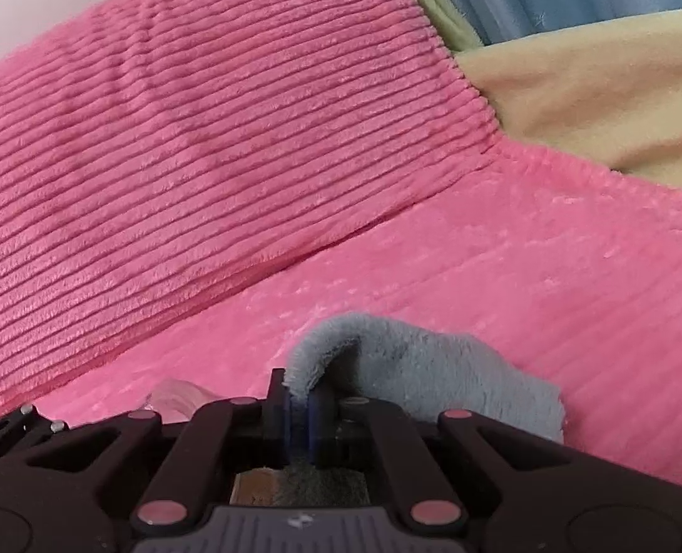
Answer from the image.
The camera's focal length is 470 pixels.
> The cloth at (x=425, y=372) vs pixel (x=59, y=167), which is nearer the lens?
The cloth at (x=425, y=372) is in front.
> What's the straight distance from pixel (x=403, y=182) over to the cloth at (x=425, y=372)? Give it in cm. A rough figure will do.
I'd say 44 cm.
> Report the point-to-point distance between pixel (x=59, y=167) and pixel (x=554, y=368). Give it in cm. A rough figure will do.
Around 50 cm.
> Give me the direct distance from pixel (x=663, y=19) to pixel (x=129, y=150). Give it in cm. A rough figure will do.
It comes to 53 cm.
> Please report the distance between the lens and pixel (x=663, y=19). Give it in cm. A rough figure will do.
I'd say 26 cm.
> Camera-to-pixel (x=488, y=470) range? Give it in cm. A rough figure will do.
Roughly 7 cm from the viewpoint.
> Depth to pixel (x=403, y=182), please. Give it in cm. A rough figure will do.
About 54 cm from the camera.
